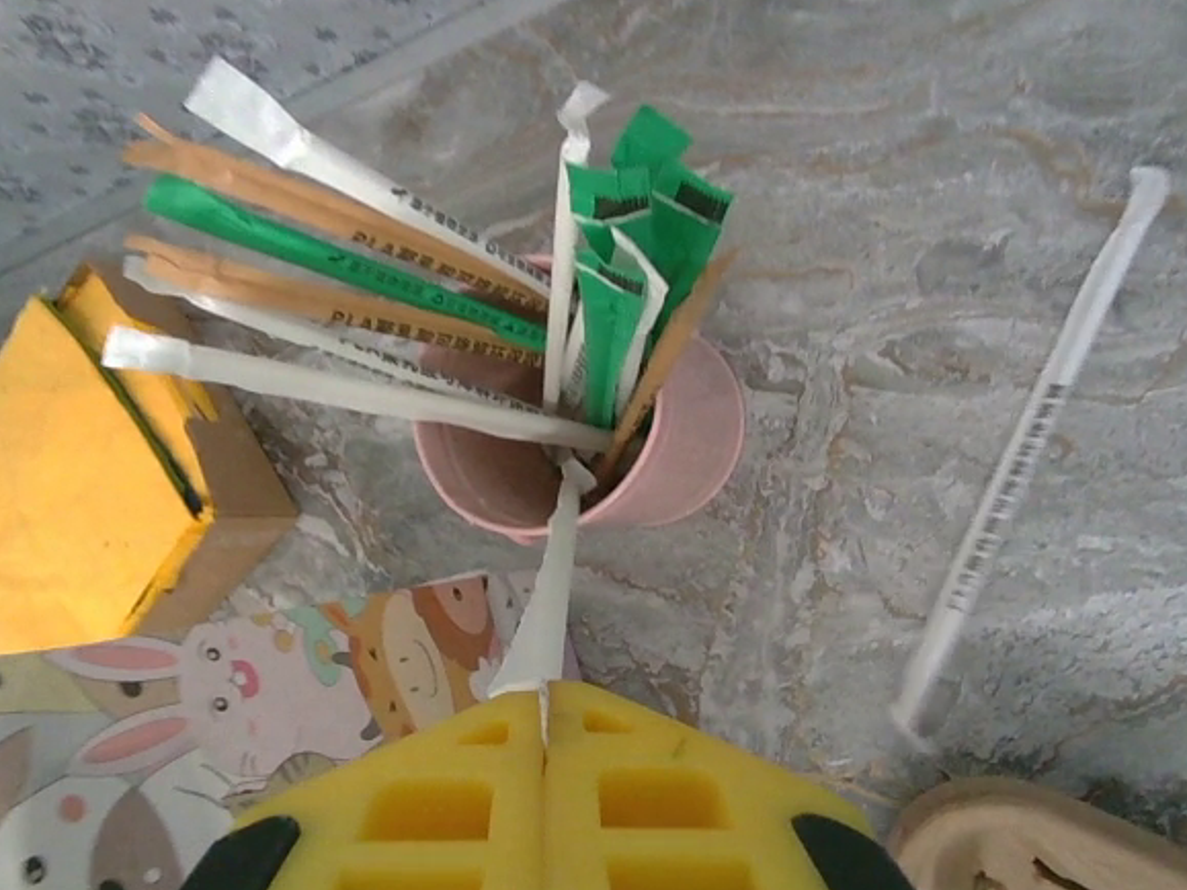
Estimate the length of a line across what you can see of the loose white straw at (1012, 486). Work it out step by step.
Real size ~ 22.8 cm
Edge pixels: (903, 734), (1154, 166)
Apparent size = sqrt((1154 - 903)**2 + (734 - 166)**2) = 621 px
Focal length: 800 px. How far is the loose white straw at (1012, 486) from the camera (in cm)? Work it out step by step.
Distance from the camera = focal length * real size / apparent size = 800 * 22.8 / 621 = 29.4 cm
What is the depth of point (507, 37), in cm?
42.3
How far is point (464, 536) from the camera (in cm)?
40.7
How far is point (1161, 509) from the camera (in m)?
0.275
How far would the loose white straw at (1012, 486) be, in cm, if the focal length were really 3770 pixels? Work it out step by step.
Distance from the camera = focal length * real size / apparent size = 3770 * 22.8 / 621 = 138.4 cm
